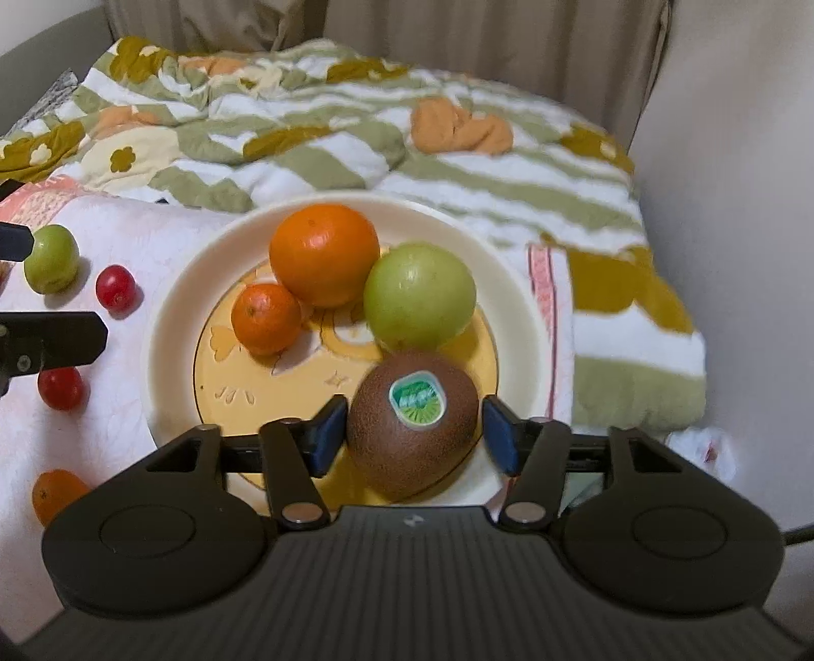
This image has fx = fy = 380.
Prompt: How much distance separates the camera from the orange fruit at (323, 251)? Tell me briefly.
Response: Along the camera's viewing axis, the orange fruit at (323, 251) is 182 mm out.

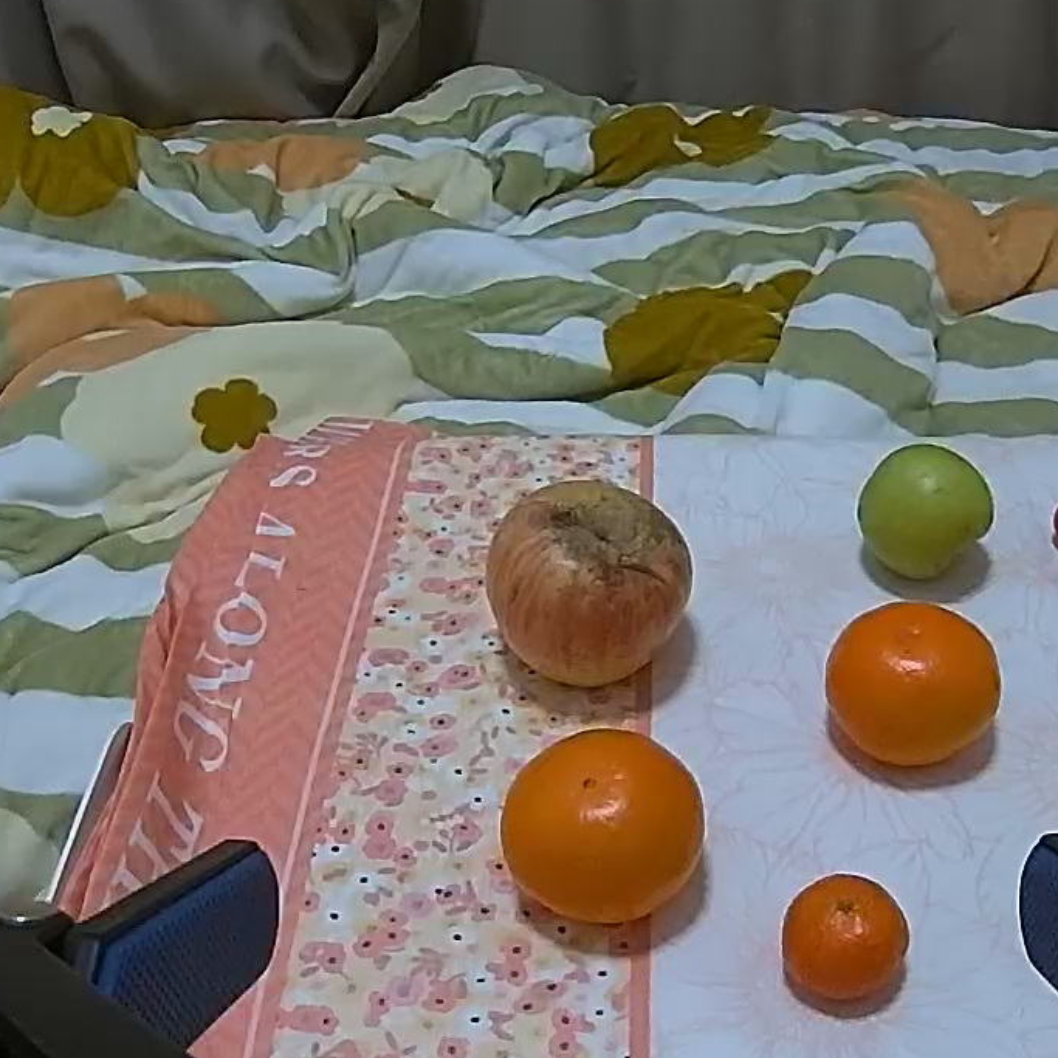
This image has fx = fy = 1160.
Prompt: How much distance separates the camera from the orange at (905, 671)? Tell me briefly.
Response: Along the camera's viewing axis, the orange at (905, 671) is 370 mm out.

